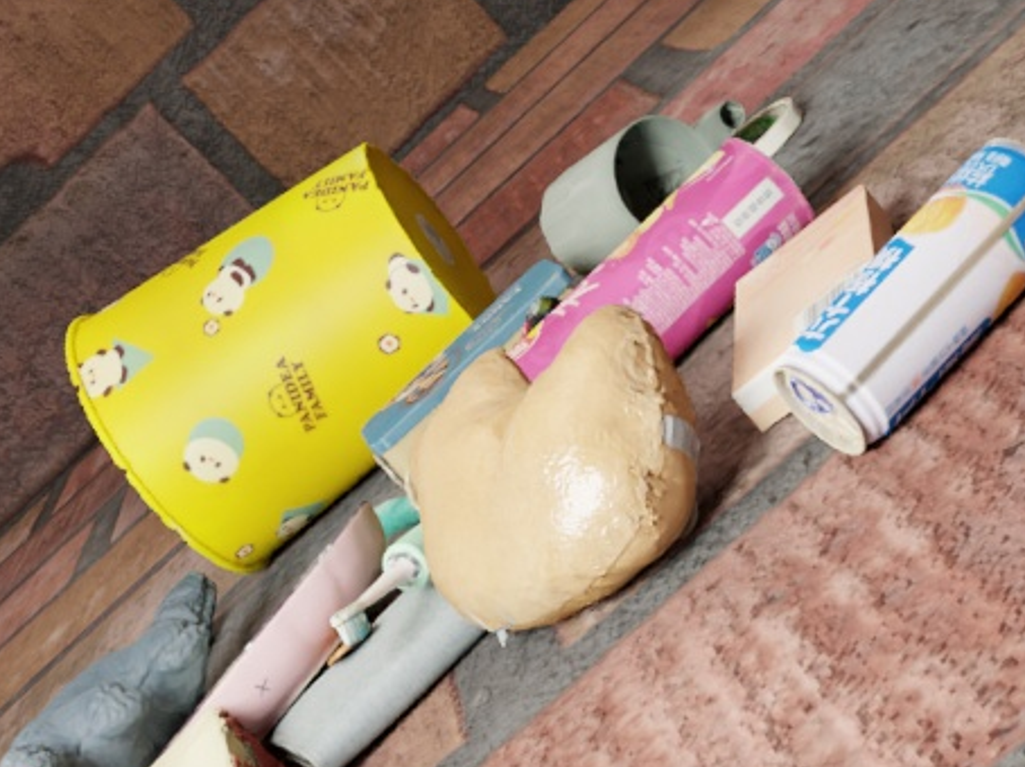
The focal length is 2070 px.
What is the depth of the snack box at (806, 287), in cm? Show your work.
Edge pixels: (865, 185), (740, 408)
Real size ≈ 12.3 cm
Size in the image = √((865 − 740)² + (408 − 185)²) = 256 px
Depth = focal length × real size / size in the image = 2070 × 12.3 / 256 = 99.5 cm
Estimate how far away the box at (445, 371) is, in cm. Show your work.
Edge pixels: (550, 259), (378, 465)
Real size ≈ 17.2 cm
Size in the image = √((550 − 378)² + (465 − 259)²) = 268 px
Depth = focal length × real size / size in the image = 2070 × 17.2 / 268 = 132.9 cm
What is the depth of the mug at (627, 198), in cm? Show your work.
Edge pixels: (560, 264), (733, 103)
Real size ≈ 15.8 cm
Size in the image = √((733 − 560)² + (264 − 103)²) = 236 px
Depth = focal length × real size / size in the image = 2070 × 15.8 / 236 = 138.6 cm
